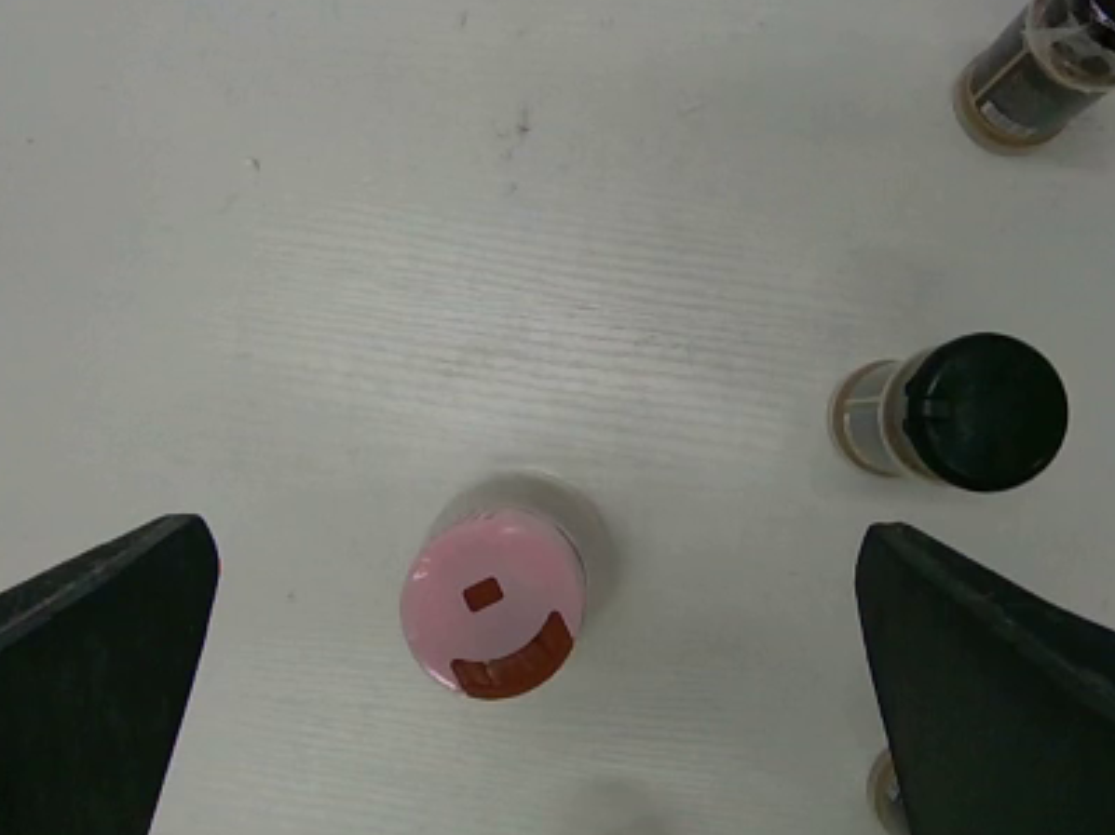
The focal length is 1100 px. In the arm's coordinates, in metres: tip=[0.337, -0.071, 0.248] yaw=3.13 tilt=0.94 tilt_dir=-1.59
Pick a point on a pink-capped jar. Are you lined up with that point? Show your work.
Pink-capped jar: at (504, 585)
Where the gripper would land, going straight down: (550, 515)
Offset right in the image: about -0.011 m
Offset up in the image: about -0.017 m
Image right, in the arm's axes = (cos(yaw), sin(yaw)) = (cos(3.13), sin(3.13)) = (-1.000, 0.012)
Image up, in the arm's axes = (-sin(yaw), cos(yaw)) = (-0.012, -1.000)
Move = offset right * image right + offset up * image up = -0.011 * (-1.000, 0.012) + (-0.017) * (-0.012, -1.000) = (0.011, 0.017) m
New position = tip + move = (0.337, -0.071) + (0.011, 0.017) = (0.348, -0.054) m
Length of the move = sqrt(0.011^2 + 0.017^2) = 0.02025 m
Lined up (within 0.02 m)? 0.02025 >= 0.02, so no
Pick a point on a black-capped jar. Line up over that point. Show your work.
Black-capped jar: at (968, 414)
Where the gripper would land, going straight down: (550, 515)
Offset right in the image: about 0.106 m
Offset up in the image: about 0.026 m
Image right, in the arm's axes = (cos(yaw), sin(yaw)) = (cos(3.13), sin(3.13)) = (-1.000, 0.012)
Image up, in the arm's axes = (-sin(yaw), cos(yaw)) = (-0.012, -1.000)
Move = offset right * image right + offset up * image up = 0.106 * (-1.000, 0.012) + 0.026 * (-0.012, -1.000) = (-0.106, -0.025) m
New position = tip + move = (0.337, -0.071) + (-0.106, -0.025) = (0.231, -0.096) m
Length of the move = sqrt((-0.106)^2 + (-0.025)^2) = 0.109 m
Already lined up (within 0.02 m)? 0.109 >= 0.02, so no
